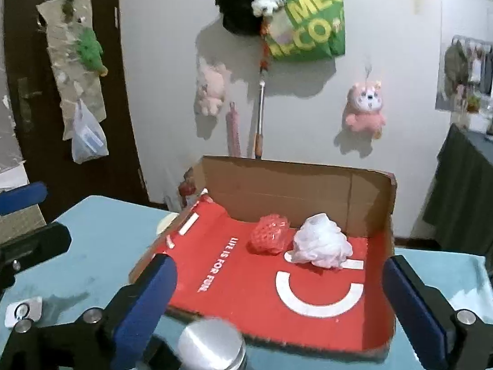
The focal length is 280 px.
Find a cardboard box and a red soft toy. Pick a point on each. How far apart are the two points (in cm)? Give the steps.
Cardboard box: pixel (359, 199), depth ≈ 46.4 cm
Red soft toy: pixel (271, 236), depth ≈ 44.5 cm
Difference in the image plane ≈ 16.1 cm
Depth difference = 46.4 − 44.5 = 1.9 cm
Total distance = √(difference in the image plane² + depth difference²) = √(16.1² + 1.9²) = 16.2 cm
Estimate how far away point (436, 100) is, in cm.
108.2
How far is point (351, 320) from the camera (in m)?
0.339
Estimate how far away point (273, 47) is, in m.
1.031
